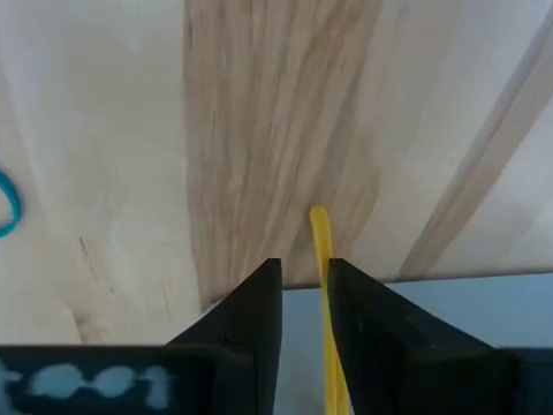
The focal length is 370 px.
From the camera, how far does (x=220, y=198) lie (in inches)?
4.79

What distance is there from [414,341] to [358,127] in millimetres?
66

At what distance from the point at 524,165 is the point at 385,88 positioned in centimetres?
6.0

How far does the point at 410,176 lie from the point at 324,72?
0.156ft

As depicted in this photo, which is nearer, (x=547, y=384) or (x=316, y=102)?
(x=547, y=384)

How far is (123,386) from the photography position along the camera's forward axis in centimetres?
3.5

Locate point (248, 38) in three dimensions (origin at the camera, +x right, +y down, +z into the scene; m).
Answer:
(-0.007, -0.041, 0.090)

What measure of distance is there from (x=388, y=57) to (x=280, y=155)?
0.04 meters

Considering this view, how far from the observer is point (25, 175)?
11.0 cm

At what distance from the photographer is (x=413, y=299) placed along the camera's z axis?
149 millimetres

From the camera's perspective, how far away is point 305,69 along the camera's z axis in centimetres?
9.7

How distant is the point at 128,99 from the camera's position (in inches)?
3.84

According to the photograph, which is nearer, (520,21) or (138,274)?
(520,21)

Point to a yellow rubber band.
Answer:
(320, 249)

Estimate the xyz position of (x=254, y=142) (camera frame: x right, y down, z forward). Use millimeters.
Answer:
(-7, -19, 109)

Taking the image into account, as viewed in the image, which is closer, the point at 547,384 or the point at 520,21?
the point at 547,384

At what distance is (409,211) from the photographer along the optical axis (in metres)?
0.13

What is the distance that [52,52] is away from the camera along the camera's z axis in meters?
0.09
